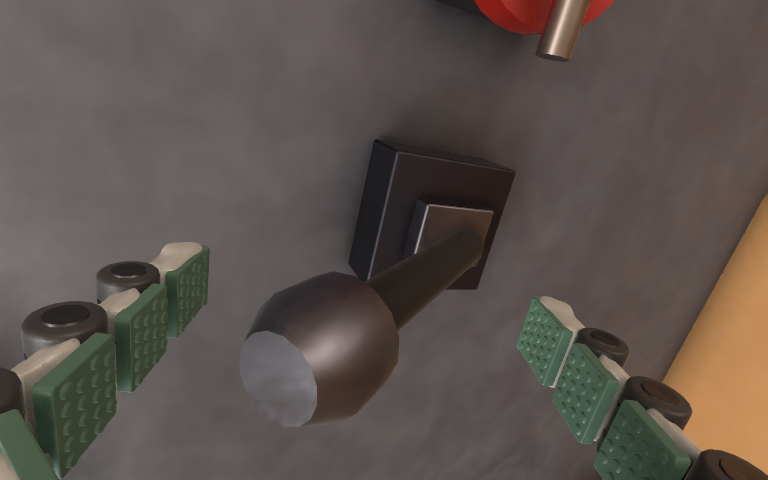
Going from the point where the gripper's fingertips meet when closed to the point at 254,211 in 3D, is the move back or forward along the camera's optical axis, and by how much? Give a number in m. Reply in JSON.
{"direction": "forward", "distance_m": 0.101}

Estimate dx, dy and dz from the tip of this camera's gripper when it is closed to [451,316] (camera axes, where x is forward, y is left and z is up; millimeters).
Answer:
(202, -63, -45)

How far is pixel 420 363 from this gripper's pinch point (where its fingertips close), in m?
0.231

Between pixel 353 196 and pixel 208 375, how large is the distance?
0.161m

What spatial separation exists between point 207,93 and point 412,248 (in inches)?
5.59

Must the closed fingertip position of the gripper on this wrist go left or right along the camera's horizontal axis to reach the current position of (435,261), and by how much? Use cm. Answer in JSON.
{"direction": "right", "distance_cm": 2.7}

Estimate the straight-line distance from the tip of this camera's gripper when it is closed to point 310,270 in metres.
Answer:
0.140

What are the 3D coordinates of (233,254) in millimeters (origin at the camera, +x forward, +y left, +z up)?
(255, 95, -9)

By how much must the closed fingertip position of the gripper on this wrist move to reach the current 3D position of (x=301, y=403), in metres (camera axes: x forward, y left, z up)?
(-0.049, 0.016, -0.019)

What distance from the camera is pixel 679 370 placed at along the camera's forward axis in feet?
1.766

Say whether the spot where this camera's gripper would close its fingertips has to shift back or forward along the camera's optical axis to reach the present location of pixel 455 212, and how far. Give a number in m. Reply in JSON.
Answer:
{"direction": "forward", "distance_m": 0.095}

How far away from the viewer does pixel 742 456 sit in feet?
1.553

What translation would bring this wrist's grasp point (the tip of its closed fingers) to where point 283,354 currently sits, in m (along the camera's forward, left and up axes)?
(-0.049, 0.020, -0.007)

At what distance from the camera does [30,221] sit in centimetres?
20.7

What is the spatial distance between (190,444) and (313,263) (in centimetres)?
16.6

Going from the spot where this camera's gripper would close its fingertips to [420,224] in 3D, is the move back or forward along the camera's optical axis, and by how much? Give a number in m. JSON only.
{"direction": "forward", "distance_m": 0.091}

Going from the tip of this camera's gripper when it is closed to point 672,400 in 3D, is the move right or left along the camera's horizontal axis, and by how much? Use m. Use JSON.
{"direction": "right", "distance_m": 0.076}

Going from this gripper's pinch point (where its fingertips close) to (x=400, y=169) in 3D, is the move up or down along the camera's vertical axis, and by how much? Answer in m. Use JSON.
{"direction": "up", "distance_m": 0.062}

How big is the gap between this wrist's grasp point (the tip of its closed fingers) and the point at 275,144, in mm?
133

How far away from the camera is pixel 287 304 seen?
105 millimetres
